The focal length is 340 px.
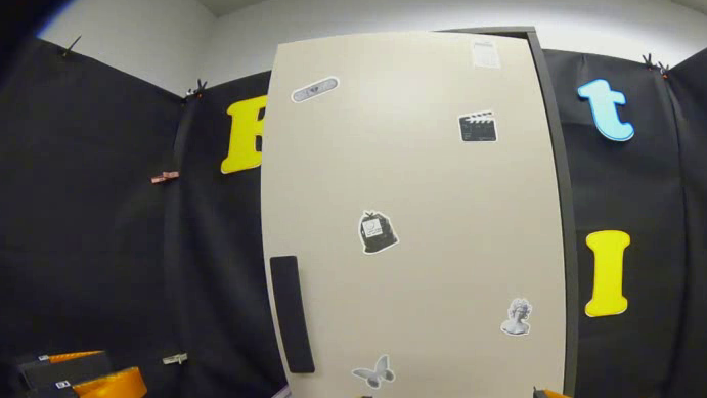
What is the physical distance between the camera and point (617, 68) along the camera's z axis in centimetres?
84.1

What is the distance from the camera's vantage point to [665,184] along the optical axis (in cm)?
71.4

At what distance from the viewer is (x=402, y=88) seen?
38.6 centimetres

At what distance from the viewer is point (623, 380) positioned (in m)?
0.64

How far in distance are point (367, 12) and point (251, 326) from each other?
4.931 ft

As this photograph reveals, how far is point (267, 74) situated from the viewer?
114.2 centimetres

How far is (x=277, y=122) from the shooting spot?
1.287 feet

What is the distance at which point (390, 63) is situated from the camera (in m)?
0.39

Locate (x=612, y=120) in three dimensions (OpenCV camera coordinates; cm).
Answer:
(80.3, -34.0, 80.4)

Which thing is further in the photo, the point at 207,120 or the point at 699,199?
the point at 207,120

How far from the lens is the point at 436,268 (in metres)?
0.34

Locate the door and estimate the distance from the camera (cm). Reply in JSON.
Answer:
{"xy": [422, 264], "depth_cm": 34.6}

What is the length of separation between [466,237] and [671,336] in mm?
1019

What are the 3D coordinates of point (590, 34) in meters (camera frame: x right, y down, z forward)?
(0.865, -0.833, 0.929)

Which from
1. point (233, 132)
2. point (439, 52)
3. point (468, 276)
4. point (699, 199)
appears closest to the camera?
point (468, 276)

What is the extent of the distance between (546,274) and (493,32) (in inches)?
15.72

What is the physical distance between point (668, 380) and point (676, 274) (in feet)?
1.48

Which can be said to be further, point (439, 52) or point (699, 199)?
point (699, 199)
